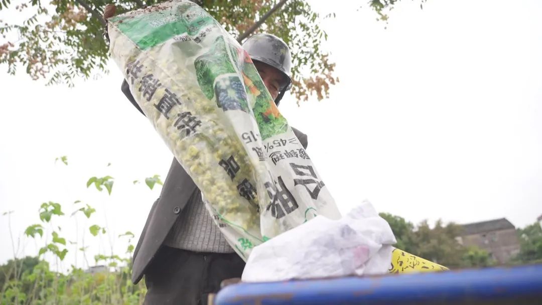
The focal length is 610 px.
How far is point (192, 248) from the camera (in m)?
1.934
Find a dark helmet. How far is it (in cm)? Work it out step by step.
Position in the image: (271, 55)
Edge pixels: (256, 34), (291, 87)
Apparent size = sqrt((291 - 256)^2 + (87 - 34)^2) = 64 px
Actual size ≈ 25.2 cm
Depth = focal length * actual size / apparent size = 610 * 25.2 / 64 = 240.2 cm
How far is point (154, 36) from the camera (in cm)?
175.9
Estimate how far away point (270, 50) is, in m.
2.396
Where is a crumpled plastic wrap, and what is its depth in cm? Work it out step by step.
Position in the image: (325, 249)
Edge pixels: (245, 266), (392, 234)
Apparent size = sqrt((392 - 245)^2 + (266 - 234)^2) = 150 px
Actual size ≈ 31.7 cm
Depth = focal length * actual size / apparent size = 610 * 31.7 / 150 = 128.9 cm
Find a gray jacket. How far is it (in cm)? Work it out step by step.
Position in the image: (165, 207)
Edge pixels: (133, 282), (292, 129)
Apparent size = sqrt((292 - 133)^2 + (282 - 129)^2) = 221 px
Actual size ≈ 70.8 cm
Depth = focal length * actual size / apparent size = 610 * 70.8 / 221 = 195.4 cm
